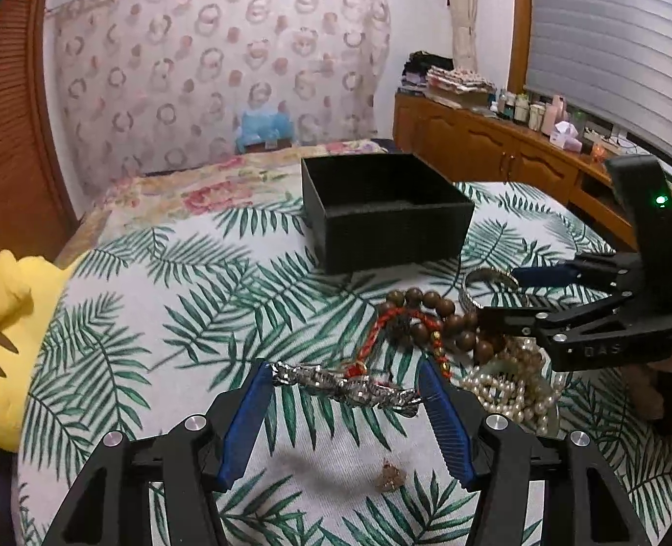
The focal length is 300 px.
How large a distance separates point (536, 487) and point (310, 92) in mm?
2174

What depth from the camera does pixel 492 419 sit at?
0.230ft

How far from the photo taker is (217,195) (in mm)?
1021

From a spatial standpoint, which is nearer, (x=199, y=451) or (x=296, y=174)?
(x=199, y=451)

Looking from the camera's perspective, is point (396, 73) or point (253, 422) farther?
point (396, 73)

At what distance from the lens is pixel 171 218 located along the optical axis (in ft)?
2.983

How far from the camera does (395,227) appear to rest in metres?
0.223

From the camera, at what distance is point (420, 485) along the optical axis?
0.122 metres

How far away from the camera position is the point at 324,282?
0.238m

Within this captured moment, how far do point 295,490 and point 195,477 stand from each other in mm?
93

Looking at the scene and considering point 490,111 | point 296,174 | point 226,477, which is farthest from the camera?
point 490,111

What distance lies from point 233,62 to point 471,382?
6.827 feet

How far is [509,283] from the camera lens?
0.763ft

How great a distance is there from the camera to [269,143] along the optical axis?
5.760 feet

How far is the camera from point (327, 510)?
4.47 inches

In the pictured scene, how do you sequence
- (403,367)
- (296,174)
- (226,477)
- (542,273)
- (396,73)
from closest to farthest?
(226,477) → (403,367) → (542,273) → (296,174) → (396,73)

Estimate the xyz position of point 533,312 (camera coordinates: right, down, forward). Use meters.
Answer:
(0.121, 0.023, 0.155)

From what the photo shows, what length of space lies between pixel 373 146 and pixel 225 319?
54.46 inches

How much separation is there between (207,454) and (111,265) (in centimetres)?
28.7

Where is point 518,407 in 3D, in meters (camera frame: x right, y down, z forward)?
(0.108, 0.079, 0.141)

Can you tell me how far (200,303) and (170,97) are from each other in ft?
6.374

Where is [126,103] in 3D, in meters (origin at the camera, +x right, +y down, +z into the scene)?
(-1.345, -1.101, 1.345)

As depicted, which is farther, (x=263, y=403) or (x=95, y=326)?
(x=95, y=326)
